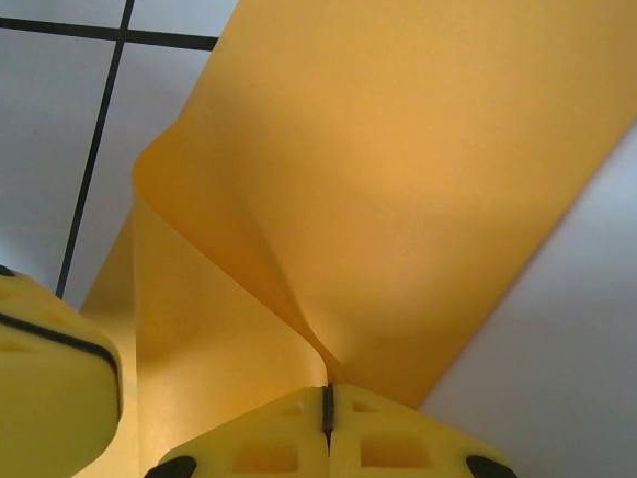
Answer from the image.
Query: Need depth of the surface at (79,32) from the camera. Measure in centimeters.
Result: 14.7 centimeters.
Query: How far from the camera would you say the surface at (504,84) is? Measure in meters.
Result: 0.084 meters.
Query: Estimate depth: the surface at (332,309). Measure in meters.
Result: 0.097 meters.
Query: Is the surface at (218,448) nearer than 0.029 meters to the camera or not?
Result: No.
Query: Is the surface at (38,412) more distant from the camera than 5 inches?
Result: No.
